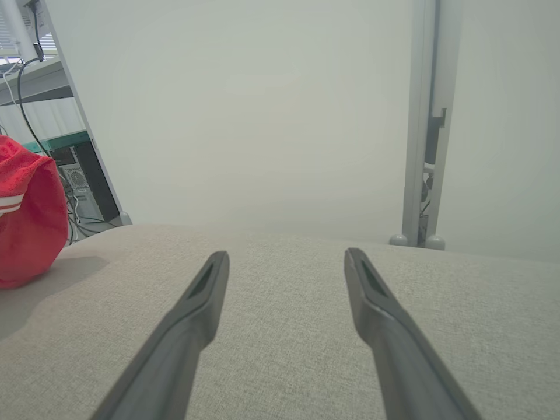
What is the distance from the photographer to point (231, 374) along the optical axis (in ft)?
0.68

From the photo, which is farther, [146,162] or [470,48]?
[146,162]

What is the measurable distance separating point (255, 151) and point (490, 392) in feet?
2.13

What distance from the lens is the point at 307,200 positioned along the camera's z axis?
0.72 meters

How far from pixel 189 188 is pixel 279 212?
0.987ft

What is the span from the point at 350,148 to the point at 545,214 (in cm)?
38.2

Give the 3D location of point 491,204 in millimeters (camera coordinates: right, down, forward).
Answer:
(410, -11, 551)

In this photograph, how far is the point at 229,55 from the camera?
66.5 cm

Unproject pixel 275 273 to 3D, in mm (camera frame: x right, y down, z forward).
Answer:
(-7, 74, 329)

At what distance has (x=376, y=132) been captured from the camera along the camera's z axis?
0.59 metres

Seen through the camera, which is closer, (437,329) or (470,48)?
(437,329)

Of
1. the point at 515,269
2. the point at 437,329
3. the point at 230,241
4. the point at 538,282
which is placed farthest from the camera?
the point at 230,241

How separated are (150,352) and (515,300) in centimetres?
31.0

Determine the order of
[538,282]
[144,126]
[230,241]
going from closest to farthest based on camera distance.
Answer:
[538,282], [230,241], [144,126]

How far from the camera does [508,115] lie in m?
0.49

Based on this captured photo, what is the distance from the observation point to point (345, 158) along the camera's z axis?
63.9 centimetres

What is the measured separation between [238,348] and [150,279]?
0.18m

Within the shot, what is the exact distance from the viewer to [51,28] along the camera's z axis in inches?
33.94

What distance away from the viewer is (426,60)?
51.6 cm

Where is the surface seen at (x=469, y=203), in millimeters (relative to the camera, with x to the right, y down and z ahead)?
(378, -14, 568)

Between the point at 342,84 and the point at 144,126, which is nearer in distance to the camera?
the point at 342,84

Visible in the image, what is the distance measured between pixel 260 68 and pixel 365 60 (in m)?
0.22

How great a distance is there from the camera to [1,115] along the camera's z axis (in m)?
1.63
